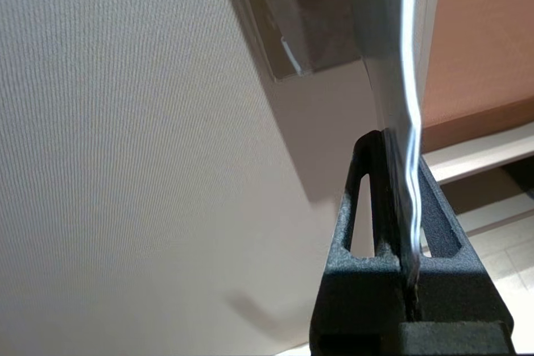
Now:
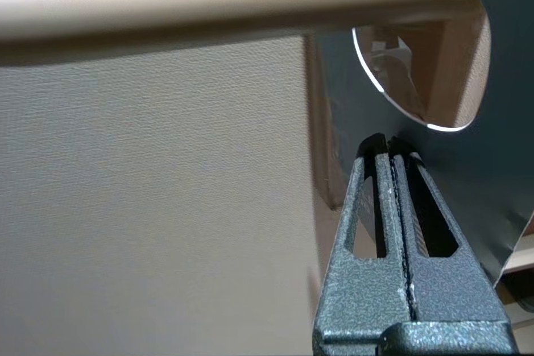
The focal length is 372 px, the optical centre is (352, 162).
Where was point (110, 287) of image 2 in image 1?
[57, 204]
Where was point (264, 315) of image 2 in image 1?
[247, 221]
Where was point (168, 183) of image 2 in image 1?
[65, 67]
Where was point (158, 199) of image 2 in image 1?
[63, 90]
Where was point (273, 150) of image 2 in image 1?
[185, 10]
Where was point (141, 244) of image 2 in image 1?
[69, 150]
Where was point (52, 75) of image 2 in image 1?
out of view
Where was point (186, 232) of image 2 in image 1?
[118, 132]
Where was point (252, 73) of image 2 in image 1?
out of view
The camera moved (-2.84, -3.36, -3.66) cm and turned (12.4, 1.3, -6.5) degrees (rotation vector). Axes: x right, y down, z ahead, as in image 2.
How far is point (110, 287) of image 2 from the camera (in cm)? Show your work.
Match in image 1: (57, 204)
Lens distortion: small
With the camera's turn undone = (57, 204) rotated by (-12.4, -1.3, 6.5) degrees = (23, 253)
Parallax in x = 23 - 110 = -87 px
Pixels from centre = 23 - 352 = -329 px
Depth = (focal length · move right - pixels from centre · move ahead) / parallax = (372 · (-2.84) - (-329) · (-3.66)) / (-87) = (-1056.48 - 1204.14) / (-87) = -2260.62 / (-87) = 26.0 cm
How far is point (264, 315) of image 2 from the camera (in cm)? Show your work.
Match in image 1: (247, 221)
Lens distortion: small
With the camera's turn undone = (247, 221) rotated by (-12.4, -1.3, 6.5) degrees = (220, 294)
Parallax in x = 220 - 264 = -44 px
Pixels from centre = 220 - 352 = -132 px
Depth = (focal length · move right - pixels from centre · move ahead) / parallax = (372 · (-2.84) - (-132) · (-3.66)) / (-44) = (-1056.48 - 483.12) / (-44) = -1539.6 / (-44) = 35.0 cm
